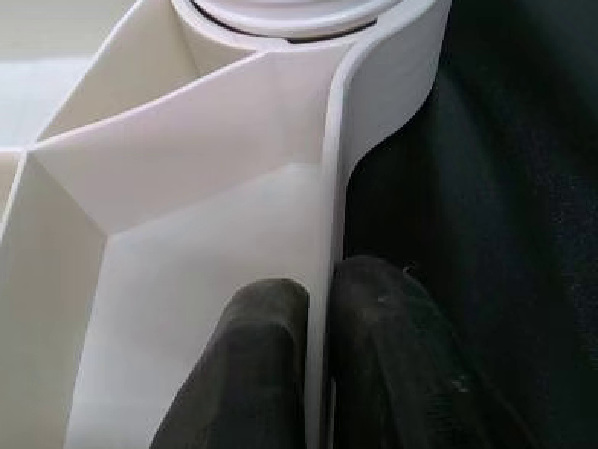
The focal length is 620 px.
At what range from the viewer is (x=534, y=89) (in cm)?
14.4

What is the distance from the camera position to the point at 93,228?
0.145 meters

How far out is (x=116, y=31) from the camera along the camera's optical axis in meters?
0.132

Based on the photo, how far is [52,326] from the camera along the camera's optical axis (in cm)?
12.5

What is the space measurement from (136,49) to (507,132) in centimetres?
8.3

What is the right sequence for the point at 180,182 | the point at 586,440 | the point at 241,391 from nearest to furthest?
the point at 241,391, the point at 586,440, the point at 180,182

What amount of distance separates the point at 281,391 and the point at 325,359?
0.077 ft

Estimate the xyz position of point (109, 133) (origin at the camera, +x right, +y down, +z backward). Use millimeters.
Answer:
(-40, -19, -130)

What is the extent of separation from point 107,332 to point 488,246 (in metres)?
0.080

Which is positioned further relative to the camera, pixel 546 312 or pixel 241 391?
pixel 546 312

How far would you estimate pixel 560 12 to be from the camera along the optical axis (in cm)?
15.3

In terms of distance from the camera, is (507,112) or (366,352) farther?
(507,112)

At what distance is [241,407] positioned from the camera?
61mm

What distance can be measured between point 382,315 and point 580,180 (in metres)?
0.077

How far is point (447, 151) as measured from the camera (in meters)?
0.140

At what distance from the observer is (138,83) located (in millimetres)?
136

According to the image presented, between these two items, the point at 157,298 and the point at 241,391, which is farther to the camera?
the point at 157,298

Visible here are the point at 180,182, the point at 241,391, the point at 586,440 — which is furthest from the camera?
the point at 180,182

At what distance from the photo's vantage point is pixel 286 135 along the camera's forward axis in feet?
0.402

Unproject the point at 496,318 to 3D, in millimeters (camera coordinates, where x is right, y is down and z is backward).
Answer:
(38, 18, -120)

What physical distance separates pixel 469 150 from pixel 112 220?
83 mm

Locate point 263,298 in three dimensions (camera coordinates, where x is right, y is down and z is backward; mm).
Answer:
(-5, 10, -85)

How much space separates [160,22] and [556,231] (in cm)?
9.2
